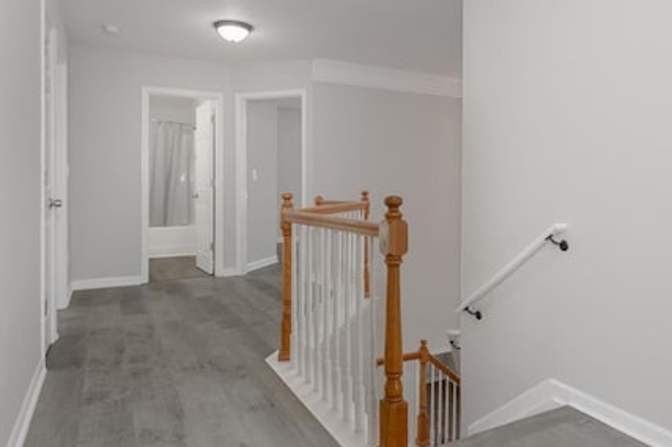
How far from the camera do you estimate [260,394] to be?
271 cm

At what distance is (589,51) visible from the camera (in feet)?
6.92

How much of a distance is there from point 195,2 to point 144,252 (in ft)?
9.25

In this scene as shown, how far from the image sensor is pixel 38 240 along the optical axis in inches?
114

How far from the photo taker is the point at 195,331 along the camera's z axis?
12.7 ft

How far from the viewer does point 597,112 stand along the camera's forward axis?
2085 millimetres

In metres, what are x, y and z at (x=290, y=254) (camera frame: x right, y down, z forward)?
(-0.27, 0.19, 3.28)

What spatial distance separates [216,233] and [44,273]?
2931 millimetres

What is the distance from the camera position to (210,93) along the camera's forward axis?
590cm

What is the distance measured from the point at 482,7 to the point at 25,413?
2987 mm

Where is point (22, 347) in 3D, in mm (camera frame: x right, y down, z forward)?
(-1350, 532, 2491)

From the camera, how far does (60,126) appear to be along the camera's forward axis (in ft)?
14.1

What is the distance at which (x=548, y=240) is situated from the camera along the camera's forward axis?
2.35 meters

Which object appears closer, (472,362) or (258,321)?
(472,362)

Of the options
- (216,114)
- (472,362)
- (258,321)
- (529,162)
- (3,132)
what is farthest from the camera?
(216,114)

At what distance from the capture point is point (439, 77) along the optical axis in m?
6.21

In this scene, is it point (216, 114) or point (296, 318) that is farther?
point (216, 114)

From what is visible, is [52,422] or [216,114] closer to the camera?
[52,422]

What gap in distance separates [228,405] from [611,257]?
74.0 inches

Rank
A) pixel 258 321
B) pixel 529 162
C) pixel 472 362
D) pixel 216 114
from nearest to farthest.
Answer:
pixel 529 162 < pixel 472 362 < pixel 258 321 < pixel 216 114

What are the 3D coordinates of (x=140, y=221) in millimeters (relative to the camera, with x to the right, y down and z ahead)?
(-1997, -39, 5688)

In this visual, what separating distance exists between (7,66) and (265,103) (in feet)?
15.5

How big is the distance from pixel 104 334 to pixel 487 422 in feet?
8.73
